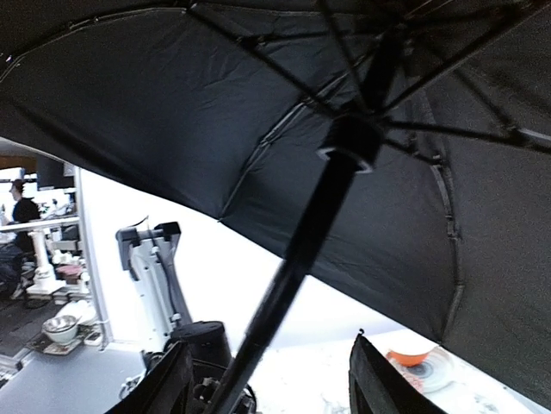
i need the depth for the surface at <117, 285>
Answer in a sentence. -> That's 76.6 centimetres.
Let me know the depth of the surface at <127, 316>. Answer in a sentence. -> It's 77.4 centimetres away.
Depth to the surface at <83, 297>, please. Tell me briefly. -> 107.4 centimetres.
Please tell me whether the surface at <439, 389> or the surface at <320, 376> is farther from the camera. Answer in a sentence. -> It would be the surface at <320, 376>.
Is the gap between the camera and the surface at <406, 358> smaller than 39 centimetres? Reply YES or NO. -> NO
